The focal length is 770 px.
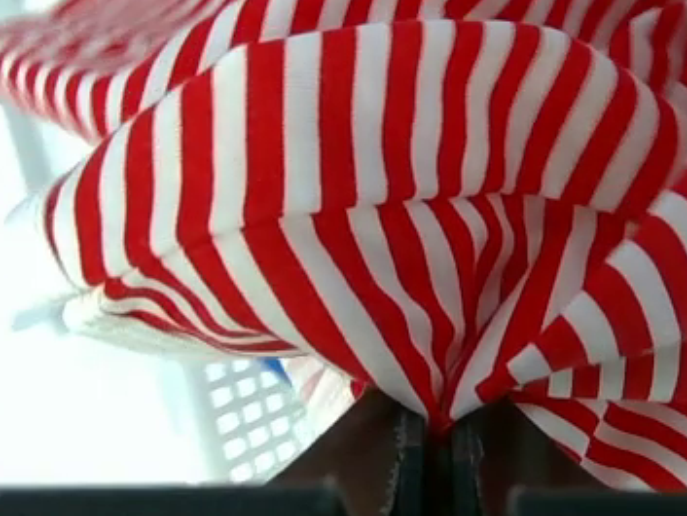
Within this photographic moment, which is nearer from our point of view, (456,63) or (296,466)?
(296,466)

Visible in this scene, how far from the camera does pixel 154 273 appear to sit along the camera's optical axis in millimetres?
121

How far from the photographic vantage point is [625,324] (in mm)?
106

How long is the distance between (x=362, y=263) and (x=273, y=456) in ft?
0.705

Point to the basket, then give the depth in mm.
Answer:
[250, 419], 308 mm

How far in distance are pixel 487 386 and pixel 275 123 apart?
0.049 m

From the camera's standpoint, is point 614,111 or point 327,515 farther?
point 614,111

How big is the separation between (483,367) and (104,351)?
1.165ft

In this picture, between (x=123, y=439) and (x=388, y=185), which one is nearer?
(x=388, y=185)

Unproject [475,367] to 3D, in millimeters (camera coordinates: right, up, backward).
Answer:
(19, -16, -108)

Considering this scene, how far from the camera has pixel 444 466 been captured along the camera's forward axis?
94 millimetres

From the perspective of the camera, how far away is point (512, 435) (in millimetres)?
93

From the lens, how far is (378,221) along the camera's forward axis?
11.3 cm

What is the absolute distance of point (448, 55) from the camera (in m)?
0.112

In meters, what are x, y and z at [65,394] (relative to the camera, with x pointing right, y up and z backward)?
(-0.150, -0.075, -0.439)

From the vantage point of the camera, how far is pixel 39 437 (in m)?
0.447

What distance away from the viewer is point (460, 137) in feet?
0.370
